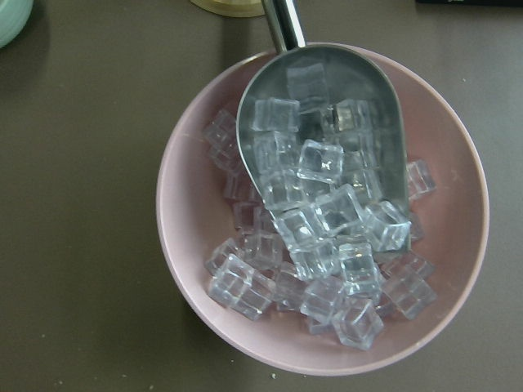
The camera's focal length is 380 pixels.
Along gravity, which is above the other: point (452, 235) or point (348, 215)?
point (348, 215)
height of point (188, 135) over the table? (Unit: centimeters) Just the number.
8.6
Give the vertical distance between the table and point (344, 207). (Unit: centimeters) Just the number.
9.7
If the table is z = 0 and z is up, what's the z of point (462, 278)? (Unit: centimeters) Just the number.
9.2
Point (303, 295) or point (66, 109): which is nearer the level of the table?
point (66, 109)
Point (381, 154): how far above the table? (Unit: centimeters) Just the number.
8.7
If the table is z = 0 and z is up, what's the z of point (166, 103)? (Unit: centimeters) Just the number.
0.0
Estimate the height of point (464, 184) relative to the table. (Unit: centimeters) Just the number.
8.3
